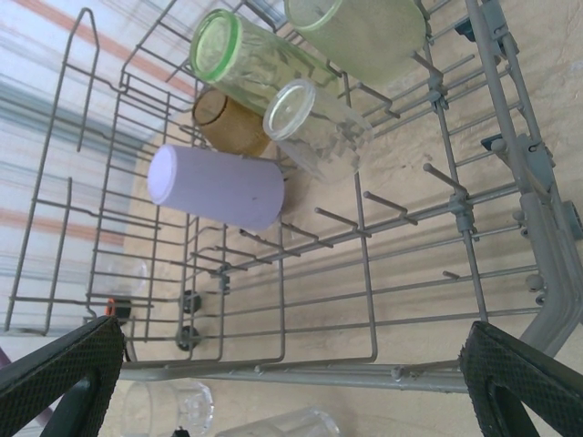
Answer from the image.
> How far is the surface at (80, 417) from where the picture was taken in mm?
It's roughly 80mm from the lens.
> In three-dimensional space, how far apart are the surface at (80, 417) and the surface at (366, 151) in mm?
295mm or so.
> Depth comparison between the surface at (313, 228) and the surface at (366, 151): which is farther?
It would be the surface at (313, 228).
